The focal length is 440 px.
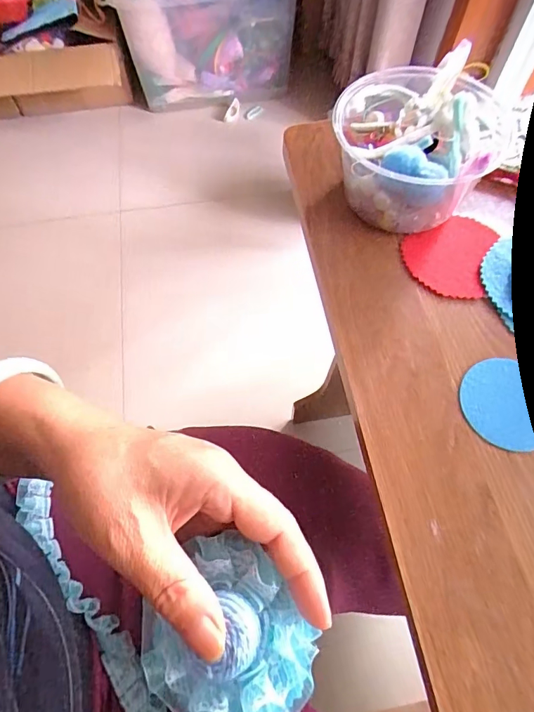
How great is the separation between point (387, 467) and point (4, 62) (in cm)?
153.6

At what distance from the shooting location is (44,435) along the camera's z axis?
7.80 inches

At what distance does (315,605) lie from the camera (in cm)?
18.4

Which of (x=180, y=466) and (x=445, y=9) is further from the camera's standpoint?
(x=445, y=9)

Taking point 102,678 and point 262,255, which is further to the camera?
point 262,255

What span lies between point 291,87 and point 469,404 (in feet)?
4.449

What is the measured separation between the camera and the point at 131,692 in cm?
34.9

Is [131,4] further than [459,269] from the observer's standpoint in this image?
Yes

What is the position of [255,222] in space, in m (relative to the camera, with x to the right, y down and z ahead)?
(-0.032, -0.366, 1.197)

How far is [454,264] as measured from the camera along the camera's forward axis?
303 millimetres

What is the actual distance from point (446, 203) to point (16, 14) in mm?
1387

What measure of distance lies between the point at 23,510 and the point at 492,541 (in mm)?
337

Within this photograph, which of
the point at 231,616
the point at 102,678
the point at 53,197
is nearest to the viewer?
the point at 231,616

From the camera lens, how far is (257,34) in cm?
124.7

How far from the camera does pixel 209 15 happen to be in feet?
3.807

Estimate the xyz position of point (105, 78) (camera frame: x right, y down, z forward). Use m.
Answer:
(-0.449, -0.772, 1.212)

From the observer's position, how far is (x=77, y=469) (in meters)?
0.186

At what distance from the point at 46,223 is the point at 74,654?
1322 mm

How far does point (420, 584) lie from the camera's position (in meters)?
0.224

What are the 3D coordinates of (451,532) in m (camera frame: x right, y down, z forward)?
(0.099, 0.095, 0.234)

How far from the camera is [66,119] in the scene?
1.436m

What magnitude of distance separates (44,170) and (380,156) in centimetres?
138.1

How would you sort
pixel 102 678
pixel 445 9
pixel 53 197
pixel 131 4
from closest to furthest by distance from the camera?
pixel 102 678, pixel 445 9, pixel 131 4, pixel 53 197
